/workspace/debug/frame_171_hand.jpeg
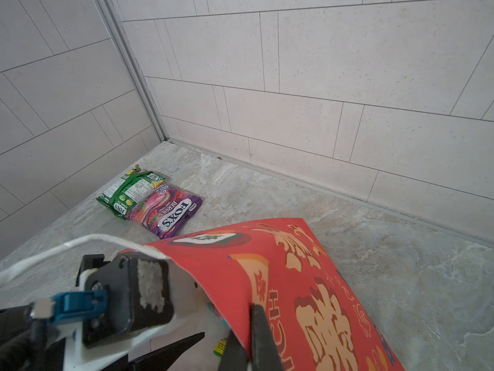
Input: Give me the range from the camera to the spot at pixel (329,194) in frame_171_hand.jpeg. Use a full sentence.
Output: As far as I can tell, the spot at pixel (329,194) in frame_171_hand.jpeg is 51.1 centimeters from the camera.
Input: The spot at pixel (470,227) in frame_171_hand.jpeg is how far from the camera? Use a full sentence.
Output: The spot at pixel (470,227) in frame_171_hand.jpeg sits 39.9 centimeters from the camera.
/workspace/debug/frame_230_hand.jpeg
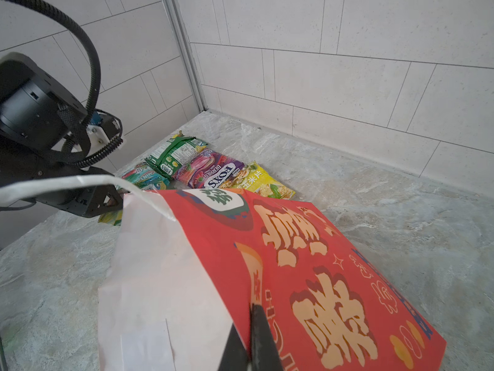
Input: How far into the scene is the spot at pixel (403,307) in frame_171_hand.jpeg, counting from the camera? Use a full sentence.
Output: Measured from the camera, the spot at pixel (403,307) in frame_171_hand.jpeg is 32.2 centimeters away.
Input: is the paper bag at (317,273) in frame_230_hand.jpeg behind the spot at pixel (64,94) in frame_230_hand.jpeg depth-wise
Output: no
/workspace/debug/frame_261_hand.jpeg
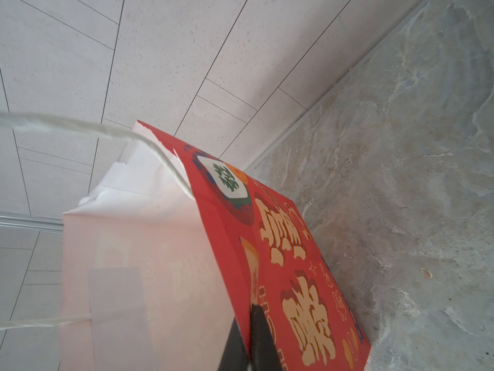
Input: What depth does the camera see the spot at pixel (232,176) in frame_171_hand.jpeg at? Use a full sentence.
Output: From where the picture was taken, the spot at pixel (232,176) in frame_171_hand.jpeg is about 61.1 centimeters away.
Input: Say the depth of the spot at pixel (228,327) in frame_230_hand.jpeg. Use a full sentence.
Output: In camera coordinates, the spot at pixel (228,327) in frame_230_hand.jpeg has a depth of 20.0 centimeters.
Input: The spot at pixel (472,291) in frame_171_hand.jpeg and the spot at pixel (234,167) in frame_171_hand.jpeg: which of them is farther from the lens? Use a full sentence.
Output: Seen from the camera, of the spot at pixel (472,291) in frame_171_hand.jpeg and the spot at pixel (234,167) in frame_171_hand.jpeg the further one is the spot at pixel (234,167) in frame_171_hand.jpeg.
